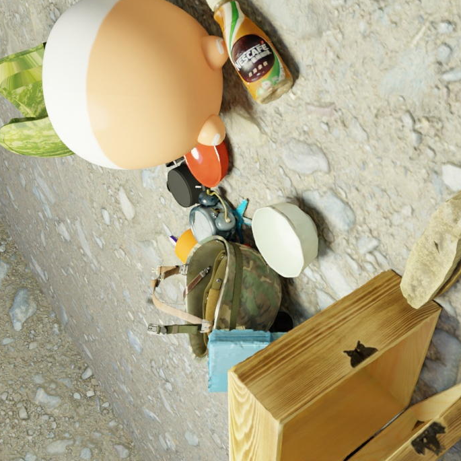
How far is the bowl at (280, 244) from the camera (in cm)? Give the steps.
Edge pixels: (285, 202), (285, 277)
True size ≈ 11.4 cm
Apparent size = 277 - 202 = 75 px
Focal length ≈ 620 px
Depth = focal length * true size / apparent size = 620 * 11.4 / 75 = 94.2 cm
